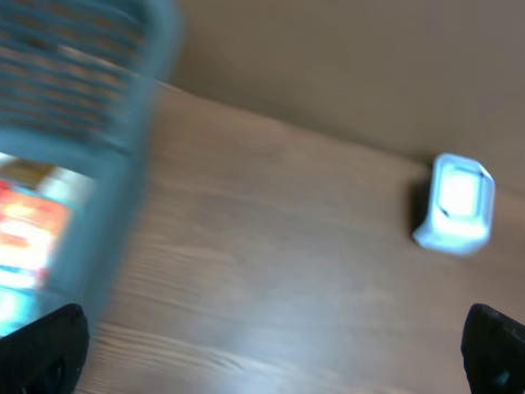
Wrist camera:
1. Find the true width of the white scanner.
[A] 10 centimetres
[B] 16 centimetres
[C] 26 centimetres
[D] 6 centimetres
[A]
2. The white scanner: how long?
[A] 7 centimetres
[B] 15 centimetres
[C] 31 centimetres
[B]
